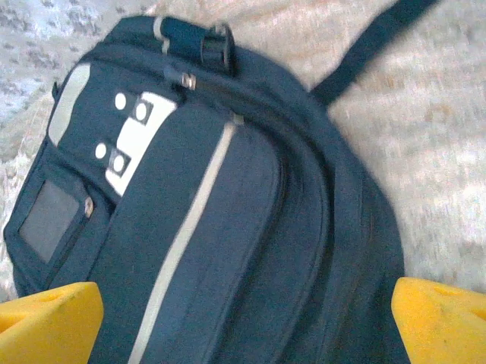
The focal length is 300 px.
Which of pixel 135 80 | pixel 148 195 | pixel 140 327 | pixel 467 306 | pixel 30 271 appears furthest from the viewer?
pixel 30 271

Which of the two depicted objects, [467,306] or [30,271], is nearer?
[467,306]

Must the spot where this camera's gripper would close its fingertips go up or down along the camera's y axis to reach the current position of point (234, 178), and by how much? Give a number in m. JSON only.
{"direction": "up", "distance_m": 0.038}

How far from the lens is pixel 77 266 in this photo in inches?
11.78

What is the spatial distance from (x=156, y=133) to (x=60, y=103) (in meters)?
0.184

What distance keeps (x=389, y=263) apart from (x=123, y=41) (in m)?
0.344

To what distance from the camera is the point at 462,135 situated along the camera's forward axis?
7.71 inches

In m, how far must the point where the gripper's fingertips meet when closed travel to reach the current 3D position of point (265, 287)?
0.102

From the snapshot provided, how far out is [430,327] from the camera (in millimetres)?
76

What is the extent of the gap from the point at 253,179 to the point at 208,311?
9.1cm

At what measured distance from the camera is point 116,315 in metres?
0.255

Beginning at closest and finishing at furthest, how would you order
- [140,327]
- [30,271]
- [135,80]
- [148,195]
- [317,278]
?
[317,278], [140,327], [148,195], [135,80], [30,271]

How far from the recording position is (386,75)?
8.88 inches

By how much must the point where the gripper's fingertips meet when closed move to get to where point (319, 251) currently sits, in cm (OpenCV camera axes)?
(4.5, 0.8, 8.9)

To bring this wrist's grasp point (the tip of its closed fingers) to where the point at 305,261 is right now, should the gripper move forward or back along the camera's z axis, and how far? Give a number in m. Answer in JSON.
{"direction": "forward", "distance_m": 0.092}

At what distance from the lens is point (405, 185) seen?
21.1 centimetres

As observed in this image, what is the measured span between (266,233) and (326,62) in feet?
0.526

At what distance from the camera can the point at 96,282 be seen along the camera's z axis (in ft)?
0.917

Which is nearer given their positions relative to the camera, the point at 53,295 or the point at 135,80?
the point at 53,295

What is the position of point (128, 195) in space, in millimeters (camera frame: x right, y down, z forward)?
(-107, 12, 271)

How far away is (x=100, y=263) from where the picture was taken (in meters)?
0.282

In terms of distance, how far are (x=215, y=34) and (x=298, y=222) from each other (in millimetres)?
171

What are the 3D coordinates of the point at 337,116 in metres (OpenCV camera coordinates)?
(0.077, -0.054, 0.242)

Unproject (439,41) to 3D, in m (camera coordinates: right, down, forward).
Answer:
(0.139, -0.100, 0.209)

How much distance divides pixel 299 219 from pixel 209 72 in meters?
0.152

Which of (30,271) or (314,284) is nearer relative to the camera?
(314,284)

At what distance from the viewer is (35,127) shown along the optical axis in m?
0.533
